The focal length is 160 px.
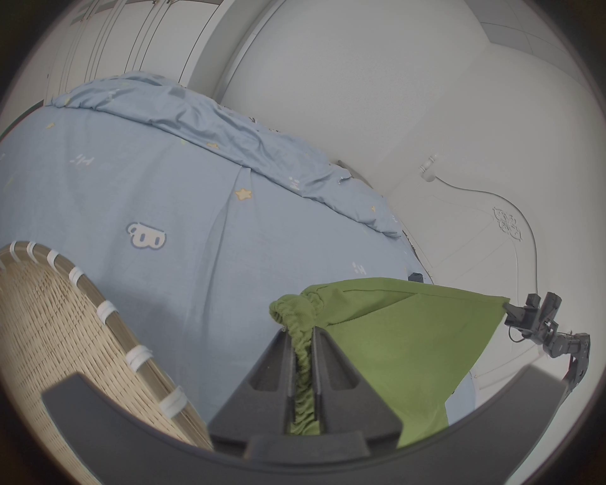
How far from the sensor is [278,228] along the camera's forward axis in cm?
29.7

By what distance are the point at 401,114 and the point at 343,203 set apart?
1422mm

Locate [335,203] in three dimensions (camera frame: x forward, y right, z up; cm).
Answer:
(51.3, 10.5, 12.5)

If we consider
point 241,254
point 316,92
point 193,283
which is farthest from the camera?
point 316,92

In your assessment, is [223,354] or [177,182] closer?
[223,354]

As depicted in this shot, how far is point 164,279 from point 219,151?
0.332 meters

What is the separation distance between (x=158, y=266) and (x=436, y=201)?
1.302 meters

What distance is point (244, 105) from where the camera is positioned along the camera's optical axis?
0.984 meters

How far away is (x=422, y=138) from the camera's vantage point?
3.560 ft

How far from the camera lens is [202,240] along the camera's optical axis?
191mm

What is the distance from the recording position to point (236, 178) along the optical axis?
32.0cm

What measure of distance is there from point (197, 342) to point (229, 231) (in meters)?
0.153

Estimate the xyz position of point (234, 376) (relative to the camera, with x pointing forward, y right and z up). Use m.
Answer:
(0.120, -0.065, -0.127)

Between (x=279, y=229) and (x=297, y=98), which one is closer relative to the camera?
(x=279, y=229)

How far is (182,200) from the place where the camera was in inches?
8.11

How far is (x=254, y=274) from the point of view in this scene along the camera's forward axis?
0.687ft

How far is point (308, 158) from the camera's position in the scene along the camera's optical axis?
530mm

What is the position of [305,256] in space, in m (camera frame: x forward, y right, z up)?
(0.291, 0.005, -0.025)

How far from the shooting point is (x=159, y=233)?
159mm

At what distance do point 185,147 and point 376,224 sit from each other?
2.224ft

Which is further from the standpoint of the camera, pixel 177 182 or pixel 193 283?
pixel 177 182

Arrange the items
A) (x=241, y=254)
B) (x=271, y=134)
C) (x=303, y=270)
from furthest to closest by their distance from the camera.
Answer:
1. (x=271, y=134)
2. (x=303, y=270)
3. (x=241, y=254)

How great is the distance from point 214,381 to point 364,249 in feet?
1.491
